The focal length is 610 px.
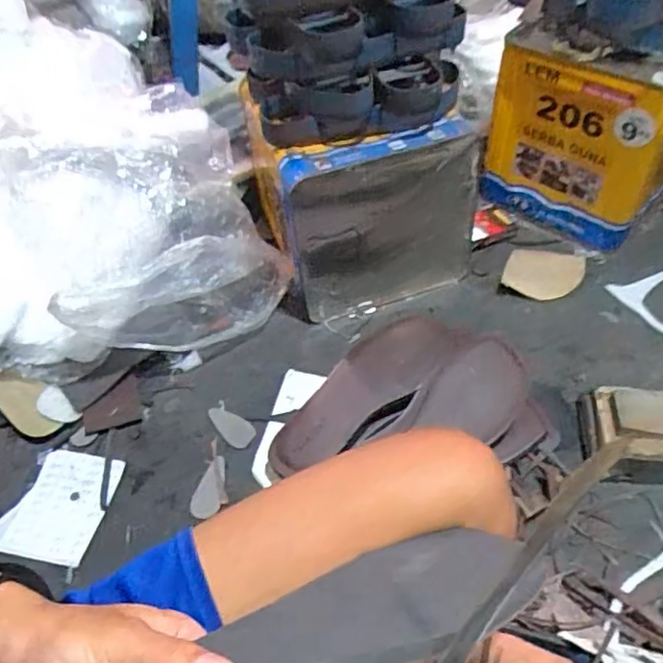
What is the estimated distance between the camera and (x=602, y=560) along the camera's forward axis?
0.61 meters

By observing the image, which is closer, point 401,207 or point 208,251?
point 208,251

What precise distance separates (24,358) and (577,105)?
0.77 meters

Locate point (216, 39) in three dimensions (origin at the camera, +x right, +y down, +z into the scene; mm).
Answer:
(-221, -561, 1179)

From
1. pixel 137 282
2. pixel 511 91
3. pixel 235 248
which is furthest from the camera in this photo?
pixel 511 91

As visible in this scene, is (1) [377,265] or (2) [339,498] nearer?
(2) [339,498]

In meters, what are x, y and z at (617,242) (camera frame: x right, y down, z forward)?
(0.410, -0.128, 0.879)

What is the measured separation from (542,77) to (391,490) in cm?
61.6

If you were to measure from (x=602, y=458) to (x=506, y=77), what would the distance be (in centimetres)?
65.1

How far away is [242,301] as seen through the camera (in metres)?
0.85

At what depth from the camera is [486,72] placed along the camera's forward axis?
1.03 m

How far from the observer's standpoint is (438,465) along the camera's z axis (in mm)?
421

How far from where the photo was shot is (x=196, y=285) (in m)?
0.72

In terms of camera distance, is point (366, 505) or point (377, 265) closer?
point (366, 505)

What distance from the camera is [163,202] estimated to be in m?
0.73

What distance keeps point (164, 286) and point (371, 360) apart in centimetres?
25.1

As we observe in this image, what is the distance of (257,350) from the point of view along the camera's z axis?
80.5 centimetres

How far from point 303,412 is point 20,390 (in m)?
0.37

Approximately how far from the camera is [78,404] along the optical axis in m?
0.77

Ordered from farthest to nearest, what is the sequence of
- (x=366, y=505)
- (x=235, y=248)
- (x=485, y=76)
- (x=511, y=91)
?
1. (x=485, y=76)
2. (x=511, y=91)
3. (x=235, y=248)
4. (x=366, y=505)

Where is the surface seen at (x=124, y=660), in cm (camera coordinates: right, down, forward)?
(-9.4, 15.0, 27.9)

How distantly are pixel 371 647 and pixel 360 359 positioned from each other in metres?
0.43

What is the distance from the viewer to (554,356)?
0.77 metres
